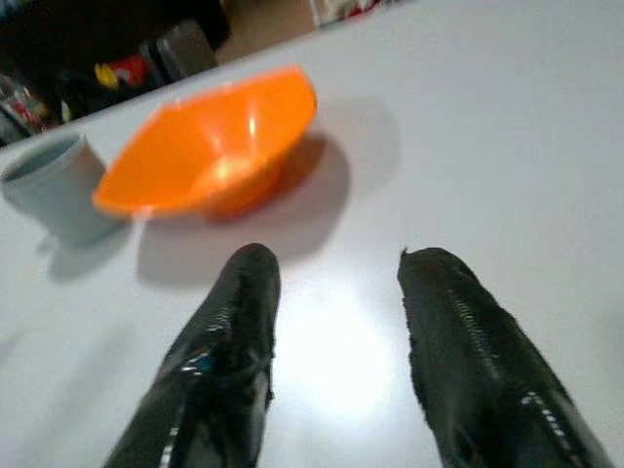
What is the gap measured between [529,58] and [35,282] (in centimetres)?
48.3

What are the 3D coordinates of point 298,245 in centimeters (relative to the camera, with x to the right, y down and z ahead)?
(-0.7, 0.9, 27.8)

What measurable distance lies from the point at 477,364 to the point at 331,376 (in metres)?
0.145

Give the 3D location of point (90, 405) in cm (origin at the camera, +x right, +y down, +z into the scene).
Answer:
(-12.9, 10.2, 23.8)

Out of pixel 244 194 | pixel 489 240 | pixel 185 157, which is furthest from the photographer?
pixel 185 157

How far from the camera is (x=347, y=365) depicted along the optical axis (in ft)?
0.653

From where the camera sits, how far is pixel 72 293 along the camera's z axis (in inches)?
12.83

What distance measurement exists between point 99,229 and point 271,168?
0.184 meters

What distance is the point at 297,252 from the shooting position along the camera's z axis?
27.3cm

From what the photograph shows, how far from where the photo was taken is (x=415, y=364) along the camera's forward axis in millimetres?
84

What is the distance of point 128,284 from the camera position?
0.311 m

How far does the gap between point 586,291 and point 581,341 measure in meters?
0.029

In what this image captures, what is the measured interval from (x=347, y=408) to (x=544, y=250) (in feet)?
0.430

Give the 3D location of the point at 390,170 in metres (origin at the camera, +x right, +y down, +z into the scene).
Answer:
(0.062, -0.048, 0.304)

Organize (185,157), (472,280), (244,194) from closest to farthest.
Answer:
(472,280)
(244,194)
(185,157)

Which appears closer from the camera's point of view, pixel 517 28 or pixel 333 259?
pixel 333 259

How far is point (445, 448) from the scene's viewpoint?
7.0 centimetres

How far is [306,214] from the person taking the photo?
300 mm

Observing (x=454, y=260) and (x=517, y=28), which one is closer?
(x=454, y=260)

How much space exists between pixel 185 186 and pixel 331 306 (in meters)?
0.209

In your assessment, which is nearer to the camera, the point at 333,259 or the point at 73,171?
the point at 333,259

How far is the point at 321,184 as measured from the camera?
0.321 meters

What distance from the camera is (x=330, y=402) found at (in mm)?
188
